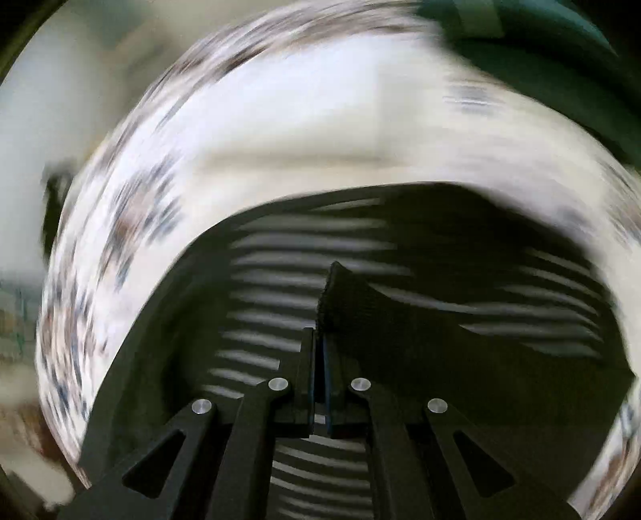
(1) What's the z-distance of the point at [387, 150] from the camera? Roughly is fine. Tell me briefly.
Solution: Roughly 16 cm from the viewpoint.
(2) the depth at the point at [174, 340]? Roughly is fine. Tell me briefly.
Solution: I'd estimate 16 cm.
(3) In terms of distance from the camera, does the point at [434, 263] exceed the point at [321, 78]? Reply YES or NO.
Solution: NO
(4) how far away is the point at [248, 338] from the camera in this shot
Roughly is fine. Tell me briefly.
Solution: 15 cm from the camera.
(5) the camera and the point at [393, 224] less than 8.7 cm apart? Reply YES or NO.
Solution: NO
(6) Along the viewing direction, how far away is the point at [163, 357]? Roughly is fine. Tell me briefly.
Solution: Its depth is about 16 cm.
